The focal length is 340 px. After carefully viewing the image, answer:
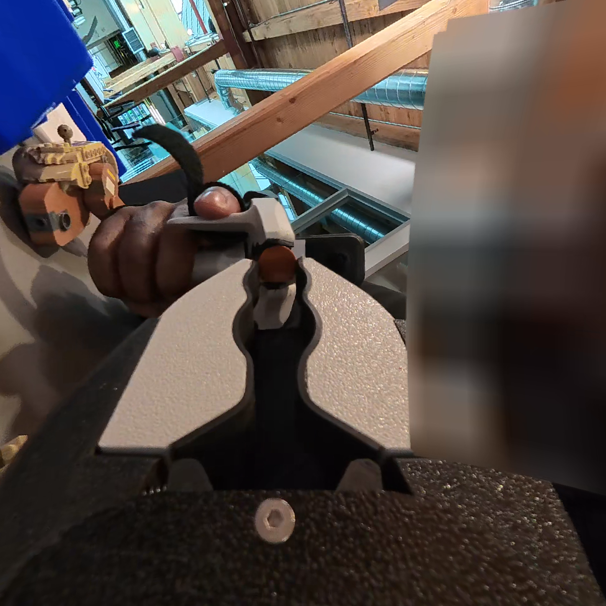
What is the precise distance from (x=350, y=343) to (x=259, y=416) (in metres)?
0.283

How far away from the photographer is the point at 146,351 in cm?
8.1

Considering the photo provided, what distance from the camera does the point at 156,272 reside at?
0.634 feet

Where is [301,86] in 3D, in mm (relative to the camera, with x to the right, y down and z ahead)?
(-10, -1061, 1618)

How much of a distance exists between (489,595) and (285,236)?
0.386 ft

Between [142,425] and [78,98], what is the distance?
0.996 m

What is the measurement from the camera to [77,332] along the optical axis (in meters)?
0.205

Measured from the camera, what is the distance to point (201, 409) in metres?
0.069

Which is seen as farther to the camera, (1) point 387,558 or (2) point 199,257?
(2) point 199,257

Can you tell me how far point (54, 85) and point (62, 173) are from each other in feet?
0.330

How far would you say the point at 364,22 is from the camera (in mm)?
3218

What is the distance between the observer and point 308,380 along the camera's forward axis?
3.03 inches

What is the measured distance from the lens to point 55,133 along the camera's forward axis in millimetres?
320

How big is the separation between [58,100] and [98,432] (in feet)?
0.509

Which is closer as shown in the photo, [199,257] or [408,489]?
[408,489]

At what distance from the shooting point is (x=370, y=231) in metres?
3.338

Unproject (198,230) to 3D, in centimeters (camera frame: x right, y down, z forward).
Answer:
(-5.9, -4.1, 18.6)

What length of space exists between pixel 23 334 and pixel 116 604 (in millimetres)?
165

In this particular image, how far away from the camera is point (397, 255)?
258.5 cm

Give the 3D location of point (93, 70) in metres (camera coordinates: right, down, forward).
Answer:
(-2.934, -3.239, 4.382)
